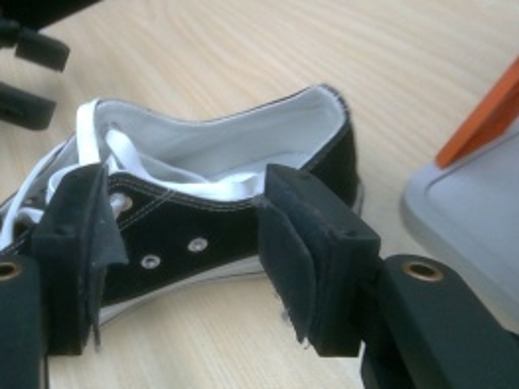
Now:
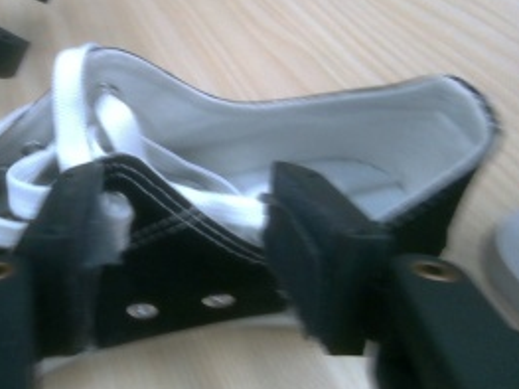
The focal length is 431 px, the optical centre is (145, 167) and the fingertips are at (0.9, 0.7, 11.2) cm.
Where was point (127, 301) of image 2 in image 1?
[140, 257]
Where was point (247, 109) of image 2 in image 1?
[205, 126]
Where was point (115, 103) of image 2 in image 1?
[118, 134]
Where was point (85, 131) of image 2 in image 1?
[100, 155]
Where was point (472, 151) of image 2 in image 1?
[338, 126]
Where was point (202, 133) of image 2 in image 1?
[180, 146]
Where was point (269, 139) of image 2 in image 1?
[229, 144]
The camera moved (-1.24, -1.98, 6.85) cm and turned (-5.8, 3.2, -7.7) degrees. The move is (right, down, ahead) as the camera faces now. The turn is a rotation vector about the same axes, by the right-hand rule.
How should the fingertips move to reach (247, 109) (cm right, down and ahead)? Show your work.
In image 1: (205, 126)
Lens distortion: small
Corrected for the turn = (205, 126) rotated by (5.8, -3.2, 7.7) degrees = (189, 89)
Shift in x = 189 - 247 = -58 px
Pixels from centre = 189 - 145 = 44 px
Depth = (focal length × move right - pixels from centre × move ahead) / shift = (431 × (-1.24) - 44 × 6.85) / (-58) = (-534.44 - 301.4) / (-58) = -835.84 / (-58) = 14.4 cm
Right of the camera = (x - centre x) × depth / focal length = (247 - 145) × 14.4 / 431 = 3.4 cm
Down from the camera = (y - centre y) × depth / focal length = (109 - 167) × 14.4 / 431 = -1.9 cm
From the fingertips = (right, down, depth) - fingertips = (3.4, -1.9, 14.4) - (0.9, 0.7, 11.2) = (2.5, -2.6, 3.2) cm
Between the fingers? no
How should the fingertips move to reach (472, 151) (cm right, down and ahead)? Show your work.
In image 1: (338, 126)
Lens distortion: small
Corrected for the turn = (338, 126) rotated by (5.8, -3.2, 7.7) degrees = (318, 108)
Shift in x = 318 - 472 = -154 px
Pixels from centre = 318 - 145 = 173 px
Depth = (focal length × move right - pixels from centre × move ahead) / shift = (431 × (-1.24) - 173 × 6.85) / (-154) = (-534.44 - 1185.05) / (-154) = -1719.49 / (-154) = 11.2 cm
Right of the camera = (x - centre x) × depth / focal length = (472 - 145) × 11.2 / 431 = 8.5 cm
Down from the camera = (y - centre y) × depth / focal length = (151 - 167) × 11.2 / 431 = -0.4 cm
From the fingertips = (right, down, depth) - fingertips = (8.5, -0.4, 11.2) - (0.9, 0.7, 11.2) = (7.6, -1.1, 0.0) cm
Between the fingers? no
